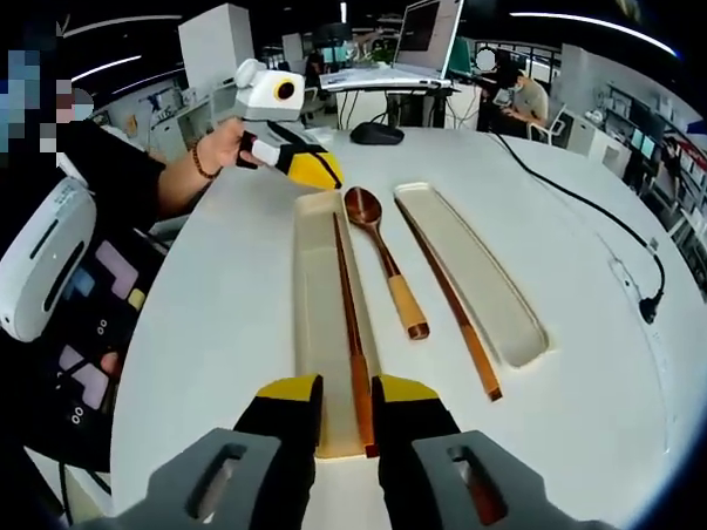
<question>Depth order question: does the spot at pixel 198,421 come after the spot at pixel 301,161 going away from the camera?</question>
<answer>Nope.</answer>
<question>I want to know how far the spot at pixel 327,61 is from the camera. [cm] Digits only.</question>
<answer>275.3</answer>
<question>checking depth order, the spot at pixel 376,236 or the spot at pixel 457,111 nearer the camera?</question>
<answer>spot at pixel 376,236</answer>
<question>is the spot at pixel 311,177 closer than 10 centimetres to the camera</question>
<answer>Nope.</answer>
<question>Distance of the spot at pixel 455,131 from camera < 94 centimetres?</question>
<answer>Yep.</answer>
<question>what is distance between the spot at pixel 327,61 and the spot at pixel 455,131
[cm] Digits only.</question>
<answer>360.6</answer>
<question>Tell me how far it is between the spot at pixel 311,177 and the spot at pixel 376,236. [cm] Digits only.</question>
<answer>8.4</answer>
